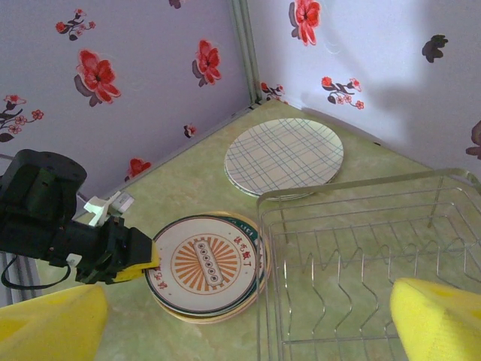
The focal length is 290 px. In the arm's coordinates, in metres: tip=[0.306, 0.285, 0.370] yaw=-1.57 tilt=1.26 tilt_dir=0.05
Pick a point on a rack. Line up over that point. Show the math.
Rack: at (361, 248)
Going straight down, the gripper lands: below the image
Gap right in the image ~ 0.130 m
Gap up in the image ~ 0.228 m
Image right, in the arm's axes = (cos(yaw), sin(yaw)) = (cos(-1.57), sin(-1.57)) = (0.001, -1.000)
Image up, in the arm's axes = (-sin(yaw), cos(yaw)) = (1.000, 0.001)
Move = gap right * image right + gap up * image up = 0.130 * (0.001, -1.000) + 0.228 * (1.000, 0.001) = (0.228, -0.130) m
New position = tip + move = (0.306, 0.285) + (0.228, -0.130) = (0.534, 0.155) m
Distance to move = sqrt(0.228**2 + (-0.130)**2) = 0.262 m
Already lined up (within 0.02 m)? 0.262 >= 0.02, so no
